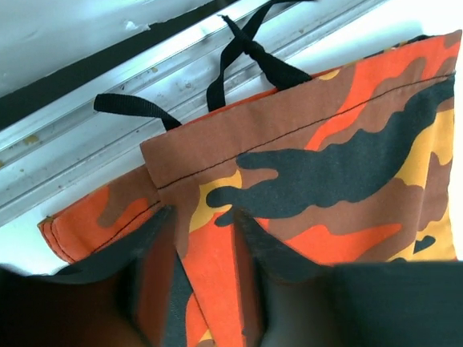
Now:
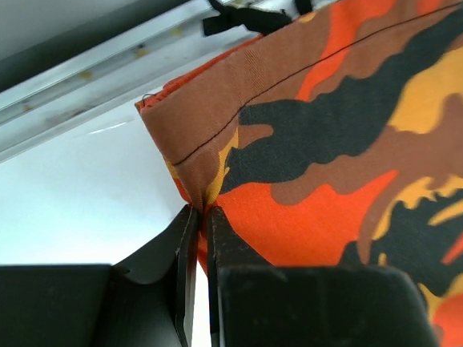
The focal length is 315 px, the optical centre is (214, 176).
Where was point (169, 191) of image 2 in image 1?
hidden
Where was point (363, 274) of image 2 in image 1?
on the gripper
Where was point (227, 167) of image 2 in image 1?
moved
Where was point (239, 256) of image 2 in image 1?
on the gripper
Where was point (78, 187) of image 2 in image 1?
out of view
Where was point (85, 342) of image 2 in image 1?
on the gripper
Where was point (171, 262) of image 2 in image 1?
on the gripper
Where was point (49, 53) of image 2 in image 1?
out of view
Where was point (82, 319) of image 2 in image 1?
on the gripper
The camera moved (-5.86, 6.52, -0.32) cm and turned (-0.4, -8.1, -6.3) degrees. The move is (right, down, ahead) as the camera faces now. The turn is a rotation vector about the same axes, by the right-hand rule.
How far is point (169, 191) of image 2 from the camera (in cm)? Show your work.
In image 1: hidden, so can't triangulate
Depth by eye ≈ 18.7 cm
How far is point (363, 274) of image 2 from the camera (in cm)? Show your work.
In image 1: it moves with the camera, so can't triangulate
Depth by eye ≈ 3.3 cm
